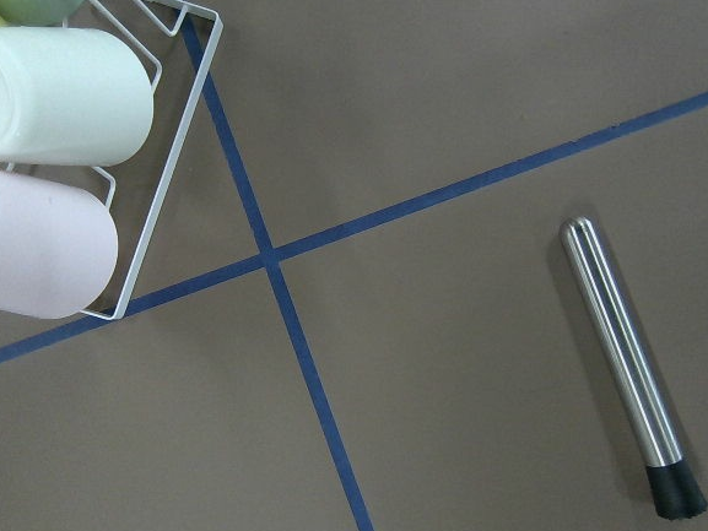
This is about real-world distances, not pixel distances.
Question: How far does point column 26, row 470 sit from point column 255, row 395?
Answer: 0.163 meters

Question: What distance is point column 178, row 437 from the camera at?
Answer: 0.392 meters

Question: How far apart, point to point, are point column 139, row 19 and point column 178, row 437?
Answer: 0.297 meters

